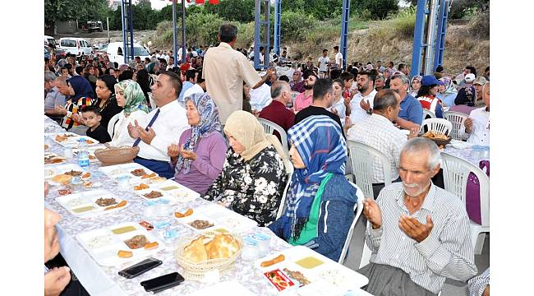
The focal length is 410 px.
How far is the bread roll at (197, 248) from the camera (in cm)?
181.3
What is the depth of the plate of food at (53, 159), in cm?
365.7
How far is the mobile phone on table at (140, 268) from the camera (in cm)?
180.3
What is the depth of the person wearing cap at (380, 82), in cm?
757.4
